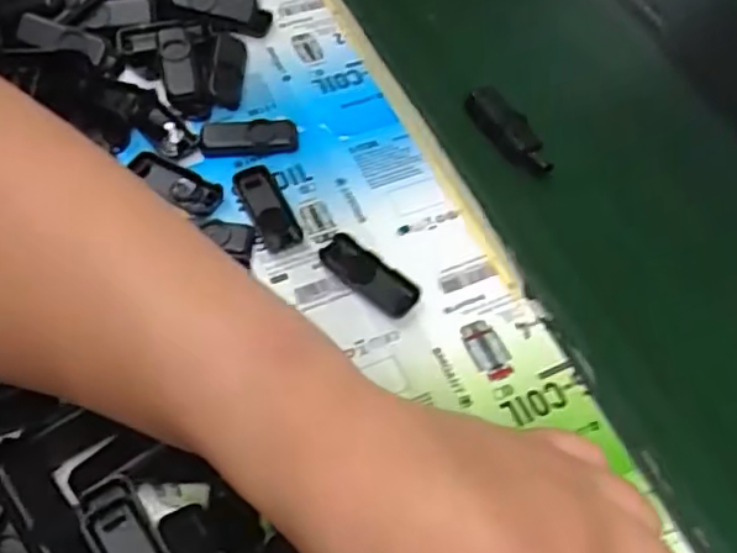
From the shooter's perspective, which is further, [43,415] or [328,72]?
[328,72]

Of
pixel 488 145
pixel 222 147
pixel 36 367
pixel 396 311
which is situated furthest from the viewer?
pixel 488 145

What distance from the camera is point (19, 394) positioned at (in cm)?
27.7

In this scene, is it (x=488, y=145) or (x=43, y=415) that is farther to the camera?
(x=488, y=145)

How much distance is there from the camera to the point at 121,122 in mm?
341

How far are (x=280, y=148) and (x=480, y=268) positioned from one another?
0.109 meters

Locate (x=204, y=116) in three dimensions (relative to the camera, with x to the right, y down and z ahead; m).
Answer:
(-0.078, -0.076, 0.354)

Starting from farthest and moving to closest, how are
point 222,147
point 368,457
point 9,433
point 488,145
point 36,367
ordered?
point 488,145, point 222,147, point 9,433, point 36,367, point 368,457

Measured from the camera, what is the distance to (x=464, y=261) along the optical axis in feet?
1.057

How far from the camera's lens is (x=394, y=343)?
0.300 meters

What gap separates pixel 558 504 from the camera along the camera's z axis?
0.197 m

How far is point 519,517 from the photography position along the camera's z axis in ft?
0.620

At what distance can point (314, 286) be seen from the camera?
31.3cm

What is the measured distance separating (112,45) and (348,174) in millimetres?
136

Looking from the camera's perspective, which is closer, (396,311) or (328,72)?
(396,311)

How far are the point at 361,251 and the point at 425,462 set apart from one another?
13.2 cm

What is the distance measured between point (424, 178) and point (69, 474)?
0.640ft

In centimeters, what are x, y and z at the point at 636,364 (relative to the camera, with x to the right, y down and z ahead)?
(12.6, 4.2, 35.0)

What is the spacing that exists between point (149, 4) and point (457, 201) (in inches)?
7.46

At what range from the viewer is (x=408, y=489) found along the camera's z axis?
194mm

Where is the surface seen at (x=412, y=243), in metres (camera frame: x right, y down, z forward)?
(0.020, -0.014, 0.326)

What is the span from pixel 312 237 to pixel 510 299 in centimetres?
8.9

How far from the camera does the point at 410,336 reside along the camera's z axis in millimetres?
301
